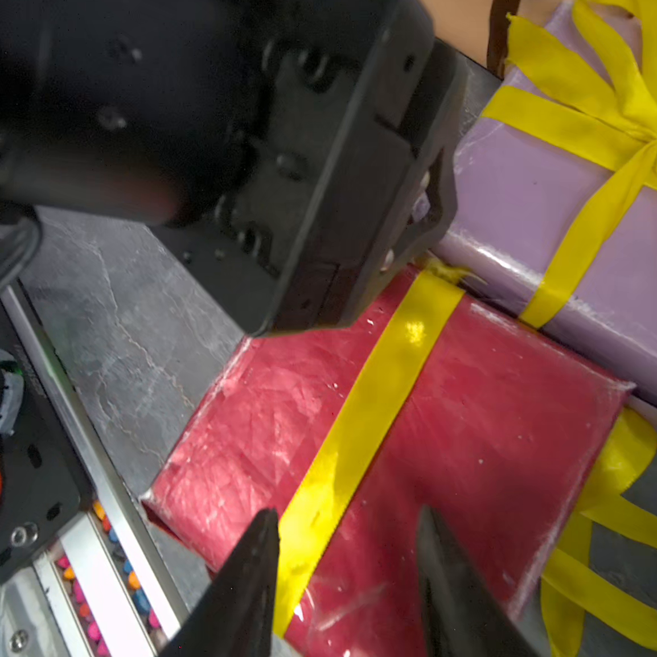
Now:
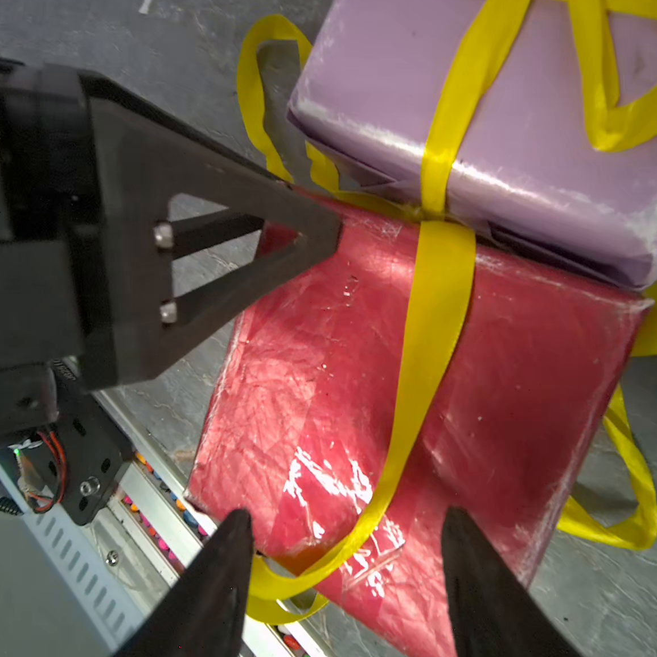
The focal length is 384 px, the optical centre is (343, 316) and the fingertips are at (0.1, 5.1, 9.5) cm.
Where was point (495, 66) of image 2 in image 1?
[610, 230]
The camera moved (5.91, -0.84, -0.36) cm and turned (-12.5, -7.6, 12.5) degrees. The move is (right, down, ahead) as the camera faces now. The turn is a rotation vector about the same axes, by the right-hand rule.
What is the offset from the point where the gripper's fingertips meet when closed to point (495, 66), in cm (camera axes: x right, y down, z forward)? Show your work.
Match in image 1: (610, 230)
Lens distortion: small
With the camera's turn undone = (610, 230) rotated by (12.5, 7.6, -12.5) degrees = (686, 43)
Parallax in x = 686 - 495 = 191 px
Pixels from centre = 686 - 343 = 343 px
Depth = (focal length · move right - pixels from centre · move ahead) / parallax = (384 · 5.91 - 343 · (-0.36)) / 191 = (2269.44 - (-123.48)) / 191 = 2392.92 / 191 = 12.5 cm
Right of the camera ≈ 5.0 cm
Down from the camera ≈ -7.6 cm
Offset = (right, down, depth) - fingertips = (5.0, -7.6, 12.5) - (0.1, 5.1, 9.5) = (4.9, -12.7, 3.0) cm
Between the fingers? no
